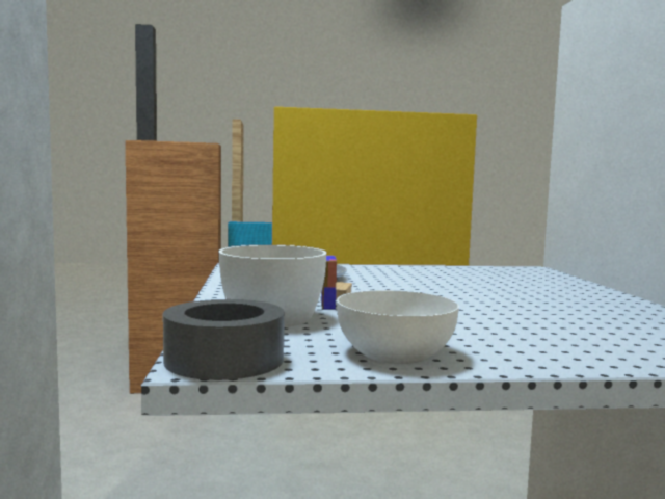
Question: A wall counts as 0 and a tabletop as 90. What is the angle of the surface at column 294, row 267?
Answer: 2 deg

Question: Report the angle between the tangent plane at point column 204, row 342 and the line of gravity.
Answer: 0 deg

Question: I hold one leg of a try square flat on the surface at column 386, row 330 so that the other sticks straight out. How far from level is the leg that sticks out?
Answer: 8 deg

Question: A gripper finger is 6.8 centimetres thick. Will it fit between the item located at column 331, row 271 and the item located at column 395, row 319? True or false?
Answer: True

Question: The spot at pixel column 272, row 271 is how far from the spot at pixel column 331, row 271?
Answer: 13.9 centimetres

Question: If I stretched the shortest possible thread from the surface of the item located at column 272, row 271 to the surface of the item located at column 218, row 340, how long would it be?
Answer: 5.4 centimetres

